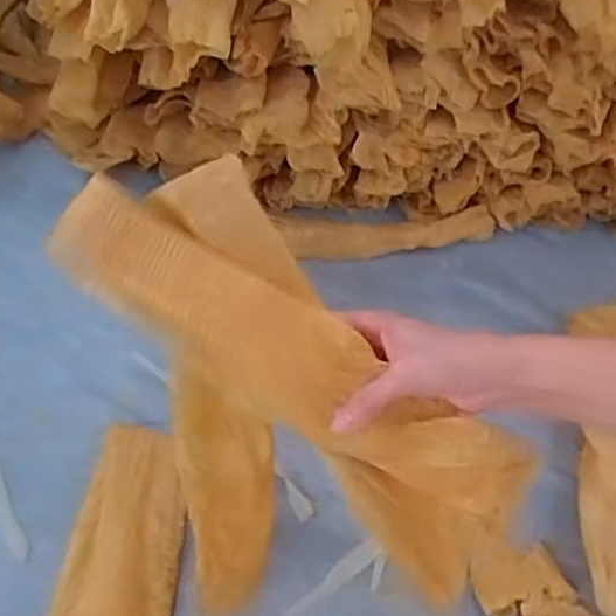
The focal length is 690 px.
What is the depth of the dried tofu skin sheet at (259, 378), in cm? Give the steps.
Edges: (60, 219), (449, 605)
True span ≈ 34.1 cm
Span in the image = √((449 − 60)² + (605 − 219)²) = 548 px
Depth = focal length × true span ÷ span in the image = 690 × 34.1 ÷ 548 = 42.9 cm
